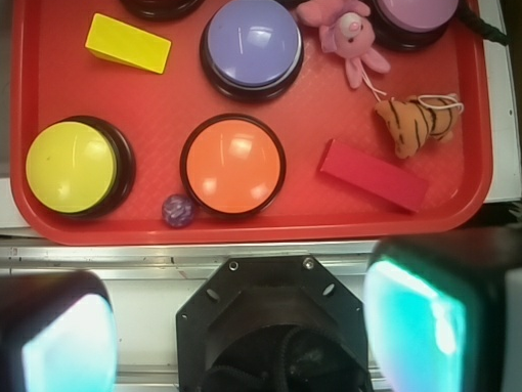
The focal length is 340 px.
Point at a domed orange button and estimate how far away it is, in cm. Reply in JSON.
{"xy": [234, 166], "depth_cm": 25.8}
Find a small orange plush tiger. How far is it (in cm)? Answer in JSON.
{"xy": [416, 122], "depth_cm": 25.7}
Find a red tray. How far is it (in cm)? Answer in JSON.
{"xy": [46, 42], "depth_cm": 29.9}
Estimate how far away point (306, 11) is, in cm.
27.2
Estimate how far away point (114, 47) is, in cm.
27.7
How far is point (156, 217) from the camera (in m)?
0.289
